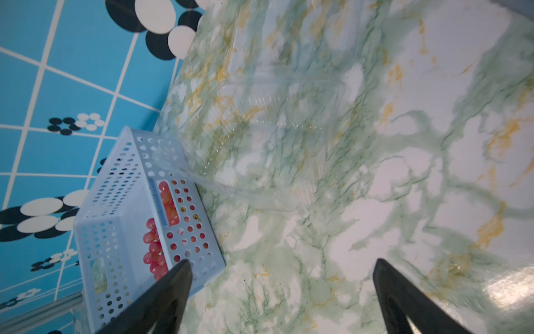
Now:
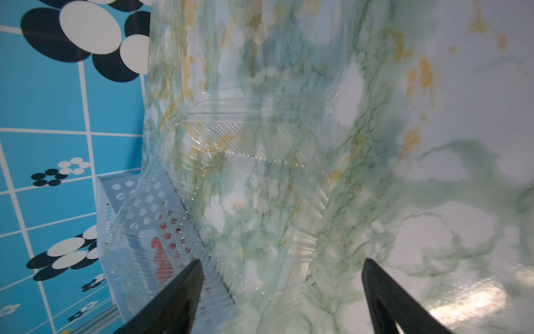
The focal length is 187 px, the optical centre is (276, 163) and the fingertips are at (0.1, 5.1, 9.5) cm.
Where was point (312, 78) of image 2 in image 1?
[331, 70]
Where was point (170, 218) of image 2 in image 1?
[180, 178]
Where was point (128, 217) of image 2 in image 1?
[147, 165]
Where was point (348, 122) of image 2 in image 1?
[350, 99]
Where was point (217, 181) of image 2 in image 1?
[236, 146]
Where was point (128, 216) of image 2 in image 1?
[146, 164]
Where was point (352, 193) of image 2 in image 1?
[348, 147]
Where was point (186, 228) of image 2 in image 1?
[192, 191]
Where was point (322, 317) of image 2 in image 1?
[313, 254]
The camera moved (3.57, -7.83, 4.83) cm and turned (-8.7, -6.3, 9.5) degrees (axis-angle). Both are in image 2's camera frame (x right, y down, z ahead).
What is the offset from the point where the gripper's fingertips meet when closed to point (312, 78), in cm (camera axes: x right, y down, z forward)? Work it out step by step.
In image 1: (331, 70)
Lens distortion: small, but non-square pixels can throw off triangulation
Estimated depth ≈ 13.3 cm
Right of the camera ≈ 2.5 cm
Down from the camera ≈ -5.6 cm
From the fingertips = (right, down, depth) − fingertips = (2.5, -5.6, 13.3) − (0.1, 5.1, 9.5) = (2.4, -10.7, 3.8) cm
Between the fingers? no
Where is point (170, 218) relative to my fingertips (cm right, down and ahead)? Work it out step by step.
In image 1: (180, 178)
Lens distortion: small
With the camera's turn undone = (180, 178) rotated by (8.7, 6.3, -9.5) degrees = (206, 163)
Disparity in y = 163 − 218 = -55 px
Pixels from centre = 163 − 163 = 0 px
Depth = (focal length × move down − pixels from centre × move ahead) / disparity = (187 × (-7.83) − 0 × 4.83) / (-55) = (-1464.21 − 0) / (-55) = -1464.21 / (-55) = 26.6 cm
Right of the camera ≈ -15.3 cm
Down from the camera ≈ 7.3 cm
From the fingertips = (right, down, depth) − fingertips = (-15.3, 7.3, 26.6) − (0.1, 5.1, 9.5) = (-15.4, 2.2, 17.1) cm
Between the fingers? no
